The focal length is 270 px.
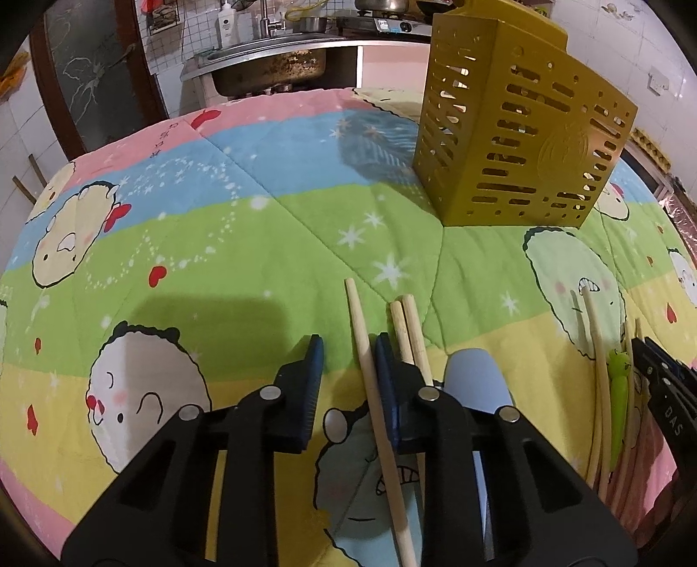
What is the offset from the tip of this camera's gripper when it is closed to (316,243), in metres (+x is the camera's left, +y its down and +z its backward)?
(0.018, -0.054, -0.020)

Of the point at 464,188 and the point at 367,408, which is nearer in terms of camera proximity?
the point at 367,408

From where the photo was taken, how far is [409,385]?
0.082 m

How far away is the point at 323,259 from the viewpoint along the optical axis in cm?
14.5

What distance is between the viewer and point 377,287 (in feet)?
0.450

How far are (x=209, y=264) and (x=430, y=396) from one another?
0.133 meters

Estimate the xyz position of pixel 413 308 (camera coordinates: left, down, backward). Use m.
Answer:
(-0.032, 0.015, -0.129)

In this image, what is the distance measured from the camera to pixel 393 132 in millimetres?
217

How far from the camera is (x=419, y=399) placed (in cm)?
7.3

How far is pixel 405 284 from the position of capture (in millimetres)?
138

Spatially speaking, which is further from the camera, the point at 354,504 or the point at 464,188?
the point at 464,188

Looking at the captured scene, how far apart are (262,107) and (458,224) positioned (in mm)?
242

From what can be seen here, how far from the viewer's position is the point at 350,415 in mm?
105

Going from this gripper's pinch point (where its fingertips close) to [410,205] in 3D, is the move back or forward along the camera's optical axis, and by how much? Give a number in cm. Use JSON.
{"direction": "forward", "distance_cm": 3.8}

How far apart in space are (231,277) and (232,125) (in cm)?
18.9

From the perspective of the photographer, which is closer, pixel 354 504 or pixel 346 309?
pixel 354 504

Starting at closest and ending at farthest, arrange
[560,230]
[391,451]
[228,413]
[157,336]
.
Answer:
[228,413], [391,451], [157,336], [560,230]

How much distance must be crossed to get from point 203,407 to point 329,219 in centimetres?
12.5

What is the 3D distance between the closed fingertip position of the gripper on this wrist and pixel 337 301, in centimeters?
2.4

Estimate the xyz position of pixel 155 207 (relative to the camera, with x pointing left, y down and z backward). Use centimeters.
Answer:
(15.2, -5.5, -16.7)

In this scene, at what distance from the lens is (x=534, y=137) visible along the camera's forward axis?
10.9cm

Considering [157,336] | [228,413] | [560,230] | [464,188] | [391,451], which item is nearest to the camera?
[228,413]

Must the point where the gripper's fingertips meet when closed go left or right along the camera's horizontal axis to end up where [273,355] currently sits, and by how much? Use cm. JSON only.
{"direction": "left", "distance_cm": 3.4}

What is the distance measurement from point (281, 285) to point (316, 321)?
0.090ft

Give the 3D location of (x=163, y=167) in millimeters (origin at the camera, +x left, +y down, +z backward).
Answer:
(176, -105, -197)

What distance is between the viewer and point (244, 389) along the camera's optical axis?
10.9cm

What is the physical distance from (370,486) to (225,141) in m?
0.277
